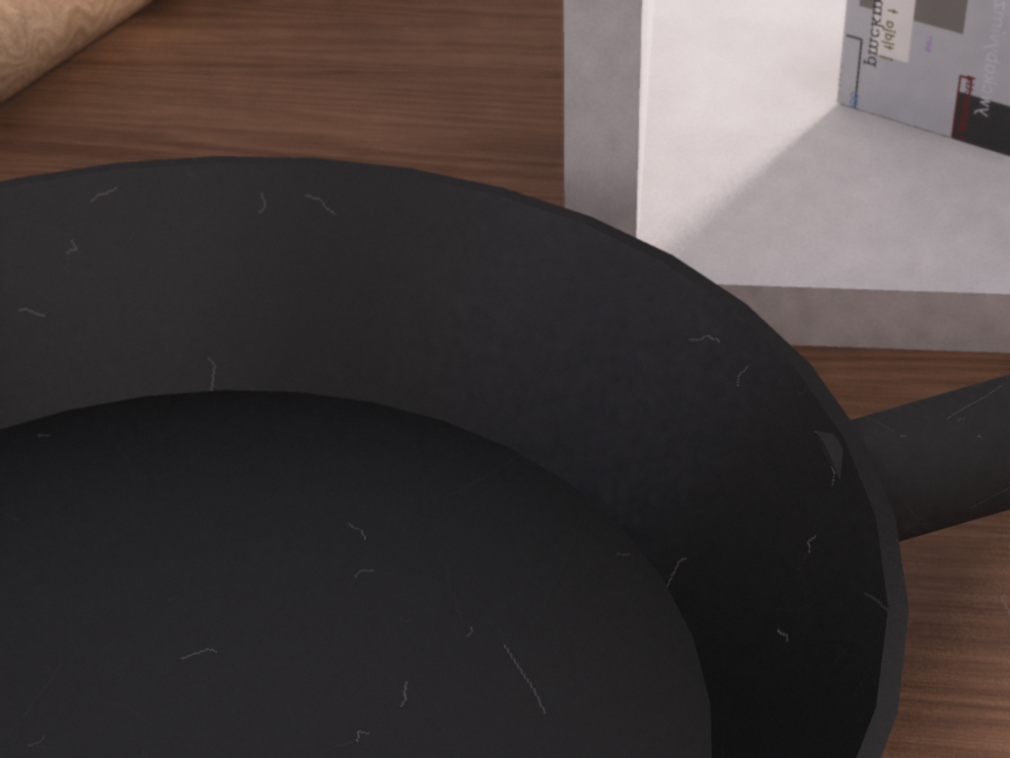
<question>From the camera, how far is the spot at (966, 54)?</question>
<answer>Approximately 42.6 cm.</answer>
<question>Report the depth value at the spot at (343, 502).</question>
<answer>35.3 cm or so.</answer>
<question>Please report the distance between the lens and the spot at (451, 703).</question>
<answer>About 31.0 cm from the camera.</answer>
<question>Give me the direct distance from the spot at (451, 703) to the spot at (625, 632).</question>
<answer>Best guess: 3.5 cm.</answer>
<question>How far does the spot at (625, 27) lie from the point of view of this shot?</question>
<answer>Maybe 35.8 cm.</answer>
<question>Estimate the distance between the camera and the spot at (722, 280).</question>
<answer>39.3 cm.</answer>
